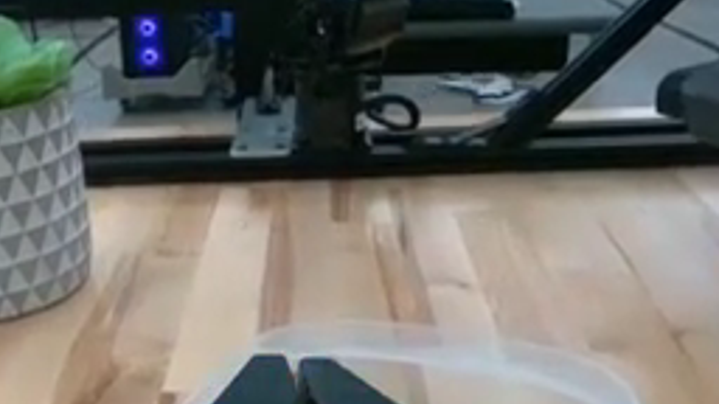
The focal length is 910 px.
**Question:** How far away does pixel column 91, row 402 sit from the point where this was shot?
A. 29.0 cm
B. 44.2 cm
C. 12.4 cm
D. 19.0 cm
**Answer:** B

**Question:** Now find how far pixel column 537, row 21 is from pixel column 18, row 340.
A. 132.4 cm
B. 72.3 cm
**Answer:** B

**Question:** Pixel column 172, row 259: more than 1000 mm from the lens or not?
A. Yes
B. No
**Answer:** B

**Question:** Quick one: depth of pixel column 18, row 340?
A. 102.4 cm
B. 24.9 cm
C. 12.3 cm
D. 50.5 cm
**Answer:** D

